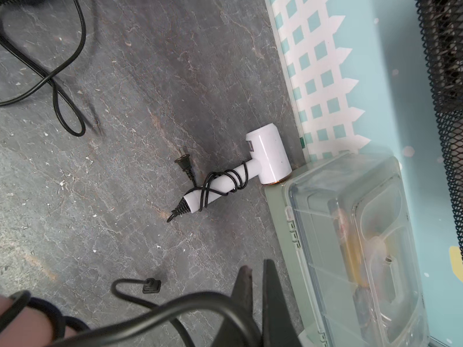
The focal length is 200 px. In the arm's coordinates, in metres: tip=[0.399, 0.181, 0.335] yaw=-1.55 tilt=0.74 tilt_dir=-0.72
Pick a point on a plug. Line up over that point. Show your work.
Plug: pixel (152, 286)
Where the gripper would land: (163, 206)
Offset right in the picture ≈ -0.014 m
Offset up in the picture ≈ -0.132 m
Picture right, in the arm's axes = (cos(yaw), sin(yaw)) = (cos(-1.55), sin(-1.55)) = (0.021, -1.000)
Picture up, in the arm's axes = (-sin(yaw), cos(yaw)) = (1.000, 0.021)
Move = offset right × picture right + offset up × picture up = -0.014 × (0.021, -1.000) + (-0.132) × (1.000, 0.021) = (-0.132, 0.011) m
Target = tip + move = (0.399, 0.181) + (-0.132, 0.011) = (0.267, 0.192) m
Distance to move = √((-0.132)² + 0.011²) = 0.132 m
Lined up before moving (within 0.02 m)? 0.132 ≥ 0.02, so no
